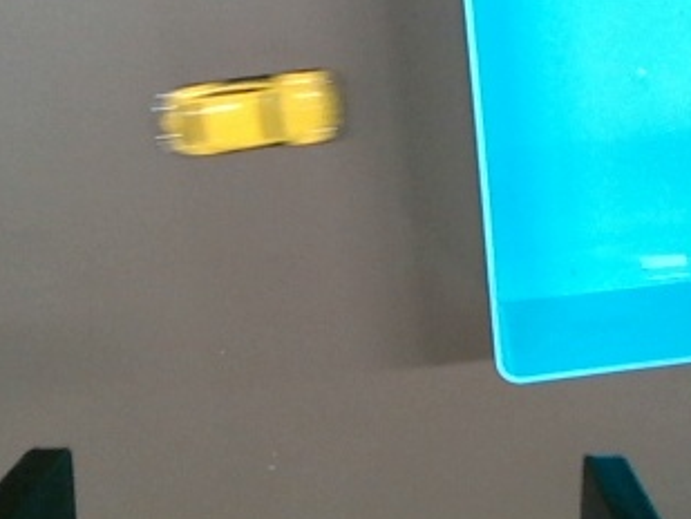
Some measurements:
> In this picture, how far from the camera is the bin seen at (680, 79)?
Somewhere near 21.9 in.
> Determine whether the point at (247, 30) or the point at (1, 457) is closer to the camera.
That's the point at (247, 30).
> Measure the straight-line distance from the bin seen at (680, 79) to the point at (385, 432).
My estimate is 12.8 in.
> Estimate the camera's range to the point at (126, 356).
Around 25.0 in.
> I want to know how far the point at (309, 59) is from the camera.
I'd estimate 22.2 in.
